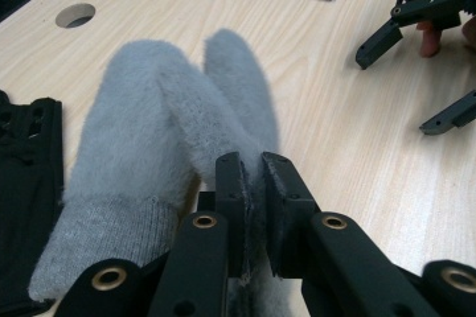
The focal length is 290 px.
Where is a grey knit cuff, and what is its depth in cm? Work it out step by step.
Position in the image: (118, 227)
Opposite edges: (41, 256), (168, 206)
Span in pixels = √((168 − 41)² + (256 − 206)²) = 136 px
Real span ≈ 8.0 cm
Distance from the camera = focal length × real span ÷ span in pixels = 290 × 8.0 ÷ 136 = 17.1 cm
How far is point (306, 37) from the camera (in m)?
0.297
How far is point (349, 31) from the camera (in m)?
0.295
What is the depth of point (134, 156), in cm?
20.0
